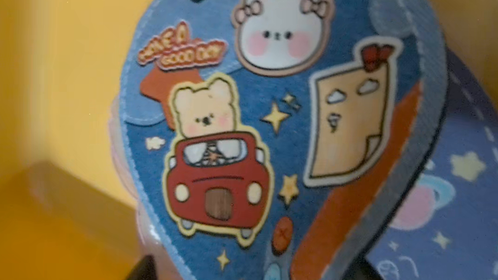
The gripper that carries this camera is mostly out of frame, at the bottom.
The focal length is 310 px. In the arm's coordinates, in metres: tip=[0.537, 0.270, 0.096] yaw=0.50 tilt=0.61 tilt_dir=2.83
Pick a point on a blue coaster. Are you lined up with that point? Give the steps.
Blue coaster: pixel (283, 82)
Spot straight below the gripper: (289, 211)
Gap right in the image ~ -0.007 m
Gap up in the image ~ 0.055 m
Image right, in the arm's axes = (cos(yaw), sin(yaw)) = (cos(0.50), sin(0.50)) = (0.878, 0.479)
Image up, in the arm's axes = (-sin(yaw), cos(yaw)) = (-0.479, 0.878)
Move = gap right * image right + gap up * image up = -0.007 * (0.878, 0.479) + 0.055 * (-0.479, 0.878) = (-0.032, 0.045) m
Goal = tip + move = (0.537, 0.270) + (-0.032, 0.045) = (0.505, 0.315) m
Distance to move = sqrt((-0.032)**2 + 0.045**2) = 0.055 m
Lined up (within 0.02 m)? 0.055 >= 0.02, so no
